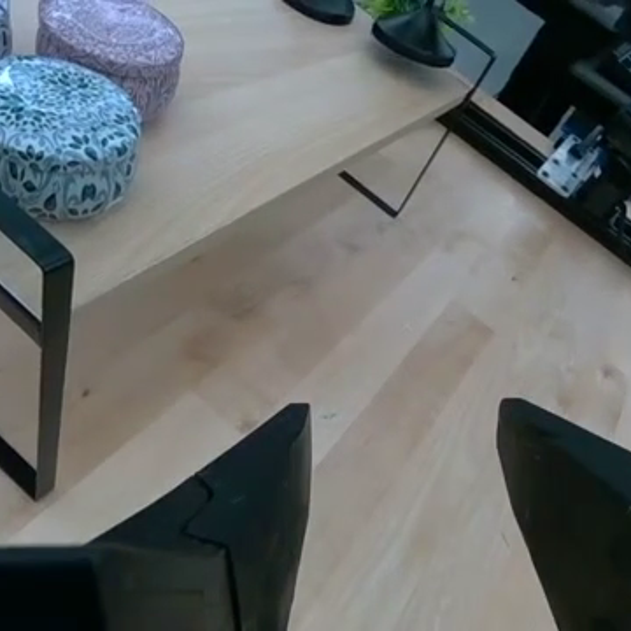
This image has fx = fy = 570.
- in-plane offset from the gripper's centerline to the purple patterned candle tin seen at x=116, y=35 (centimeters; positive means right and up): -11.2, 8.9
- in-plane offset from the gripper's centerline to the blue patterned candle tin seen at x=49, y=121 (centimeters; positive means right and up): -11.5, 5.4
- fingers to the purple patterned candle tin seen at x=116, y=35 forward along the tool axis (centimeters): 17.6
- approach-axis distance from the gripper tips to the blue patterned candle tin seen at x=49, y=121 (centimeters): 11.2
